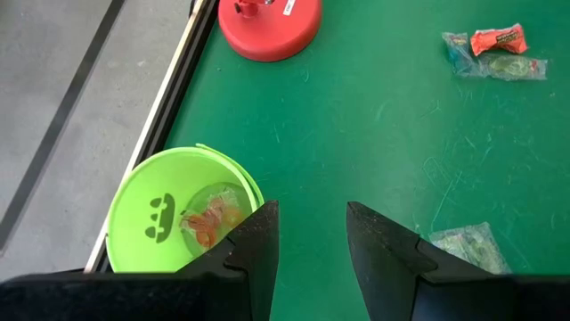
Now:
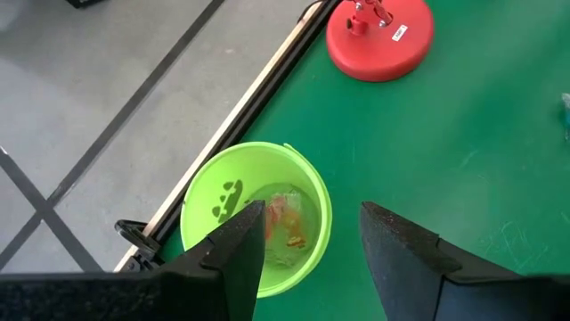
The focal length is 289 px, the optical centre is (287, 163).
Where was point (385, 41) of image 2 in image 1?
[277, 18]
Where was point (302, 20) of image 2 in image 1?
[192, 13]
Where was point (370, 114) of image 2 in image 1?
[283, 92]
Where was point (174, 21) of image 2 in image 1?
[68, 44]
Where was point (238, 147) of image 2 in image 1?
[149, 161]
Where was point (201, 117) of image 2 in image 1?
[130, 139]
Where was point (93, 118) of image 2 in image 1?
[2, 172]
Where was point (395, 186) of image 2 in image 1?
[323, 155]
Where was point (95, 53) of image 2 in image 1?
out of view
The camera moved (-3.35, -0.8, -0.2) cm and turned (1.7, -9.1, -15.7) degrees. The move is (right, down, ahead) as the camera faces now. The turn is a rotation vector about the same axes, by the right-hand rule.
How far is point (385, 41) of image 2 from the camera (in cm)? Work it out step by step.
Match in image 1: (277, 18)
Lens distortion: small
With the camera's turn undone = (277, 18) rotated by (-1.7, 9.1, 15.7) degrees = (361, 35)
Shift in x = 361 - 385 = -24 px
Pixels from centre = 361 - 287 = 74 px
Depth = (focal length * move right - pixels from centre * move ahead) / shift = (289 * (-3.35) - 74 * (-0.2)) / (-24) = (-968.15 - (-14.8)) / (-24) = -953.35 / (-24) = 39.7 cm
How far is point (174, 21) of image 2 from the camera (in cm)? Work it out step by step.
Match in image 1: (68, 44)
Lens distortion: small
With the camera's turn undone = (68, 44) rotated by (-1.7, 9.1, 15.7) degrees = (168, 21)
Shift in x = 168 - 174 = -6 px, too small to triangulate
Depth: about 164.9 cm
